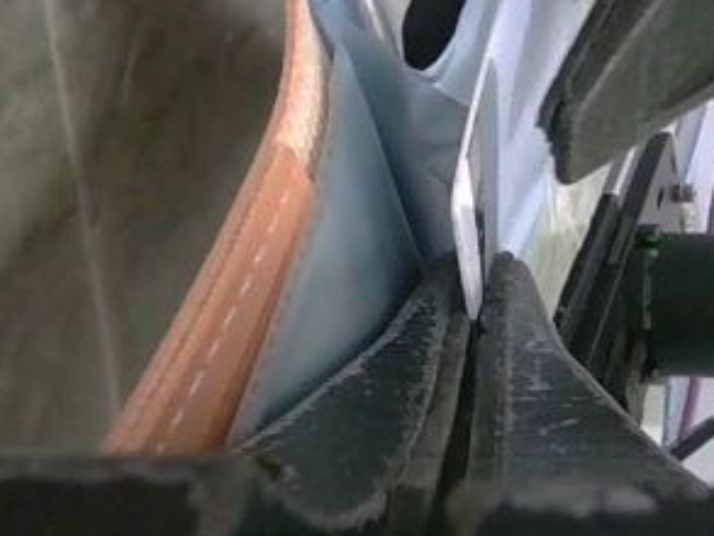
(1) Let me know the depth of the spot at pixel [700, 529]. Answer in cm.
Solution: 3.3
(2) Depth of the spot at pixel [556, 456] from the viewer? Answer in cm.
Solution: 7.9
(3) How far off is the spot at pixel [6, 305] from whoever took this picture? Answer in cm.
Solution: 16.3
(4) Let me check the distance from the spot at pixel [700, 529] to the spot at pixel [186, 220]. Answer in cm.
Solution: 17.0
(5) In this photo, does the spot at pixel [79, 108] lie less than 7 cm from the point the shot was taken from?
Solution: No.
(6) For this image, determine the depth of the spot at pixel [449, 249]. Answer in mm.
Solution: 134
